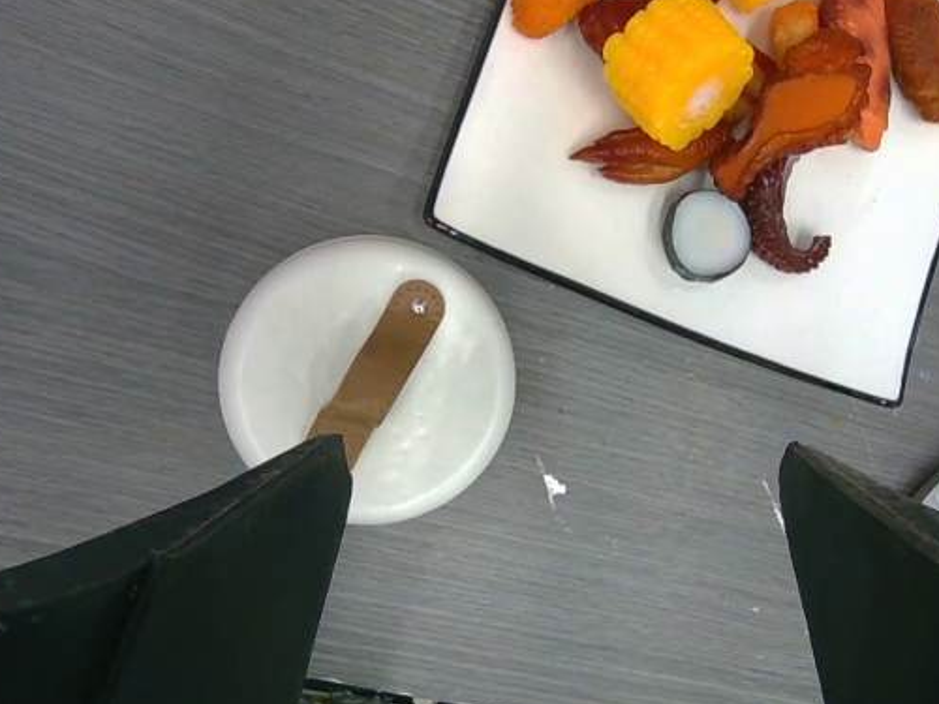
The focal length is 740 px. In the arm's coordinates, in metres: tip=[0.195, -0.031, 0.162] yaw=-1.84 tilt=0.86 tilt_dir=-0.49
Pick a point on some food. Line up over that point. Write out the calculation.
Food: at (924, 44)
Where the gripper would land: (479, 397)
Offset right in the image ≈ 0.183 m
Offset up in the image ≈ 0.146 m
Image right, in the arm's axes = (cos(yaw), sin(yaw)) = (cos(-1.84), sin(-1.84)) = (-0.266, -0.964)
Image up, in the arm's axes = (-sin(yaw), cos(yaw)) = (0.964, -0.266)
Move = offset right · image right + offset up · image up = 0.183 · (-0.266, -0.964) + 0.146 · (0.964, -0.266) = (0.092, -0.215) m
Goal = tip + move = (0.195, -0.031) + (0.092, -0.215) = (0.287, -0.246) m
Length of the move = √(0.092² + (-0.215)²) = 0.234 m
Lined up to begin with (within 0.02 m)? 0.234 ≥ 0.02, so no
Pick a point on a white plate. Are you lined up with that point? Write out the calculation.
White plate: at (303, 321)
Where the gripper would land: (479, 397)
Offset right in the image ≈ -0.062 m
Offset up in the image ≈ 0.026 m
Image right, in the arm's axes = (cos(yaw), sin(yaw)) = (cos(-1.84), sin(-1.84)) = (-0.266, -0.964)
Image up, in the arm's axes = (-sin(yaw), cos(yaw)) = (0.964, -0.266)
Move = offset right · image right + offset up · image up = -0.062 · (-0.266, -0.964) + 0.026 · (0.964, -0.266) = (0.042, 0.053) m
Goal = tip + move = (0.195, -0.031) + (0.042, 0.053) = (0.237, 0.022) m
Length of the move = √(0.042² + 0.053²) = 0.068 m
Lined up (within 0.02 m)? 0.068 ≥ 0.02, so no
